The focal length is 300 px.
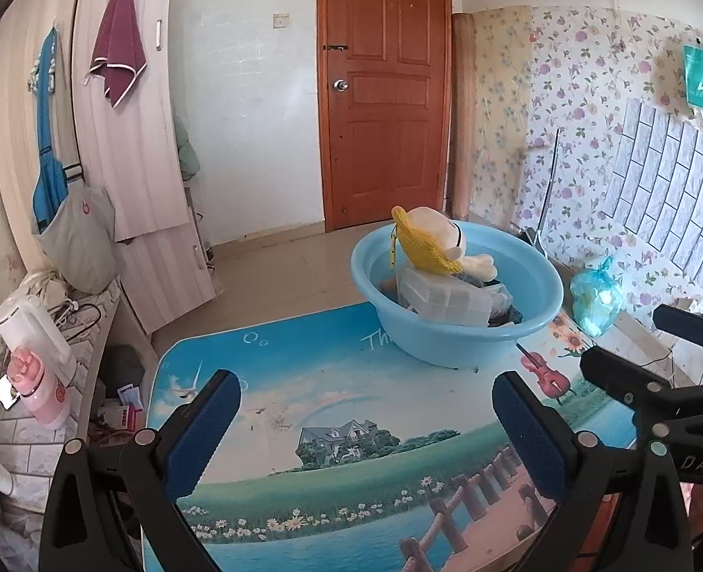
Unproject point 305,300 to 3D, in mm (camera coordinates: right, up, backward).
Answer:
(-204, -66, -1316)

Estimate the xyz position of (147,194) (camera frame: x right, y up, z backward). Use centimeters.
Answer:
(-60.7, 26.8, -71.4)

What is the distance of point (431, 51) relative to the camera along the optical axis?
140.2cm

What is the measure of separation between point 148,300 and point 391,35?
1.805m

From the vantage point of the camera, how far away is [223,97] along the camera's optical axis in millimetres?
1184

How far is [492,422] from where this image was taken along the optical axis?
255 mm

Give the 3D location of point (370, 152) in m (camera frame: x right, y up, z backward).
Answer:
(0.110, 0.795, -1.676)

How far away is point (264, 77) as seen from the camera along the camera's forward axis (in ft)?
3.981

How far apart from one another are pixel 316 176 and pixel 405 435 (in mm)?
1597

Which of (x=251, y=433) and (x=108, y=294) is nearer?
(x=251, y=433)

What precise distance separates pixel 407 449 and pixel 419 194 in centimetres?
194.3

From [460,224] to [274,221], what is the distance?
4.681 feet

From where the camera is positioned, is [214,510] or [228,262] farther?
[228,262]

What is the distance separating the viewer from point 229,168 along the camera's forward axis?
4.628 ft

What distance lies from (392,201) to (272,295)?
1.032m

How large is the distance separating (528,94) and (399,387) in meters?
1.694

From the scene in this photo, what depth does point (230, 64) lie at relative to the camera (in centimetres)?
110.0

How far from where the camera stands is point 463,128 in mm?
1644

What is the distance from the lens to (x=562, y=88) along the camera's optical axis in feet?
3.172

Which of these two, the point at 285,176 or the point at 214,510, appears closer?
the point at 214,510

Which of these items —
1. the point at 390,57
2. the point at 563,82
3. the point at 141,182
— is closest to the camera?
the point at 141,182

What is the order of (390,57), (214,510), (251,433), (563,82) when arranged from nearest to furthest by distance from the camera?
(214,510), (251,433), (563,82), (390,57)

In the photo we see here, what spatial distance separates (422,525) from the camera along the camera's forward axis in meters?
0.180
